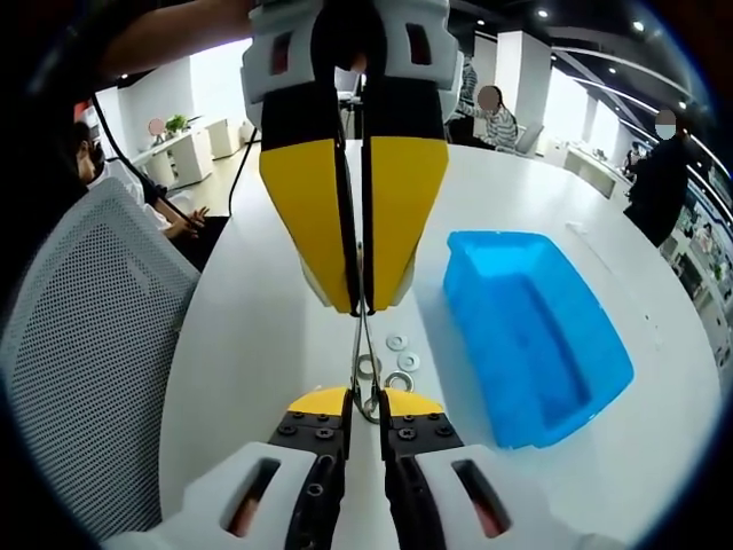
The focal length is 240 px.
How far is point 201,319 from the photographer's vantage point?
17.9 centimetres

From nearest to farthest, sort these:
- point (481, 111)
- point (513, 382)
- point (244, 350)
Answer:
point (513, 382) → point (244, 350) → point (481, 111)

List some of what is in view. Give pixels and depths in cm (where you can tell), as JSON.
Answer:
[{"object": "washers", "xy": [401, 362], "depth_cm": 16.1}, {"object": "blue container", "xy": [527, 332], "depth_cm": 17.4}, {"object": "tweezers", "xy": [363, 345]}]

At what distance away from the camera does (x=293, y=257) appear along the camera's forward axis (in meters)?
0.239

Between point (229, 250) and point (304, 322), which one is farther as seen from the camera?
point (229, 250)

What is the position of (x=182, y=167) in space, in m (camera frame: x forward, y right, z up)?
(2.191, -2.393, 1.449)

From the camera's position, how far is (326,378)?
15.2cm

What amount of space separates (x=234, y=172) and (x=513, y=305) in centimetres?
321.3

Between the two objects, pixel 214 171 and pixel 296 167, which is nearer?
pixel 296 167

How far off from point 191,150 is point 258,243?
315.5 cm

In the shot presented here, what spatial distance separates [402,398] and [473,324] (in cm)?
8.7

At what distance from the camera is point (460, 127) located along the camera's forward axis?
71.43 inches

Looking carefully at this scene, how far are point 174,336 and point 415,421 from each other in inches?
9.11

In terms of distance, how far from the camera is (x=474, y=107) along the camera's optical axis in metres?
1.522

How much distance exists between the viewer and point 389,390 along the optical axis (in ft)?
0.347

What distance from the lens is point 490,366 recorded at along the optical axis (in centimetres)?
13.3

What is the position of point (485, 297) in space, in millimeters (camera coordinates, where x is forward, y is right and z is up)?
(141, 74, -11)

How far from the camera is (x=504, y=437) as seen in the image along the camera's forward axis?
0.352ft
